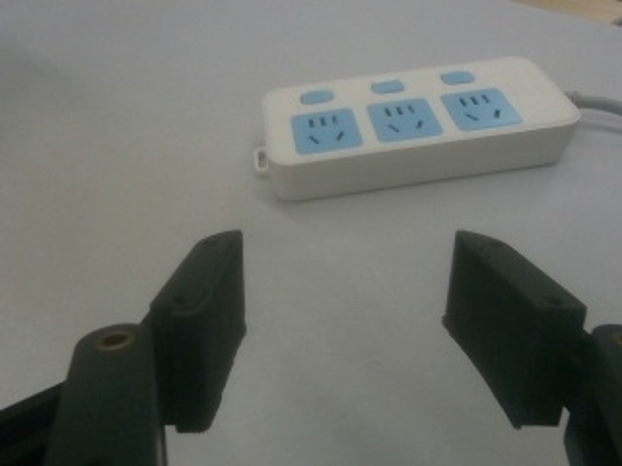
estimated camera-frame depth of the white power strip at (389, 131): 219 mm
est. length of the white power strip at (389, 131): 168 mm
